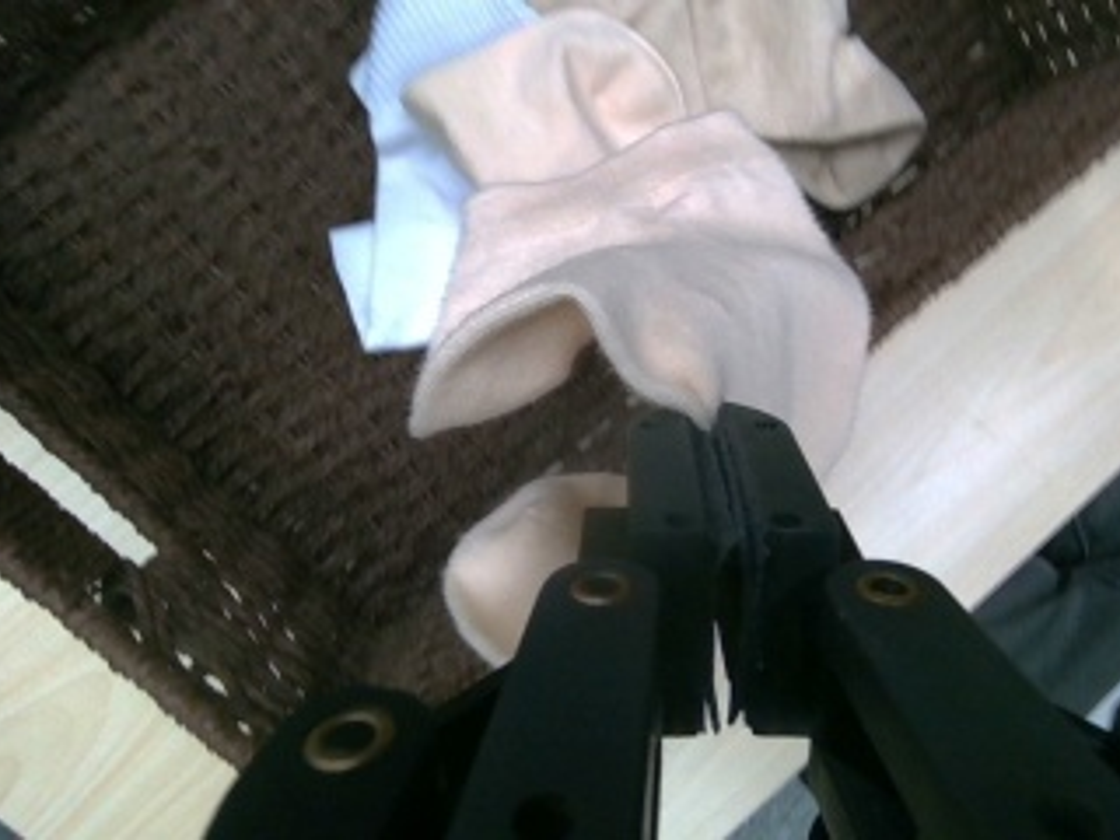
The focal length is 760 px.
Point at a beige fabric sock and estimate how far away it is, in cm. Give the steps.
Location: (533, 106)
Opposite edges: (452, 147), (654, 50)
Size in pixels = sqrt((654 - 452)^2 + (147 - 50)^2) = 224 px
True size ≈ 8.1 cm
Distance = focal length * true size / size in pixels = 760 * 8.1 / 224 = 27.5 cm
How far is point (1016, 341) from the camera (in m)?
0.356
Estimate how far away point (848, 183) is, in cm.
31.1
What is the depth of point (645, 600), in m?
0.070
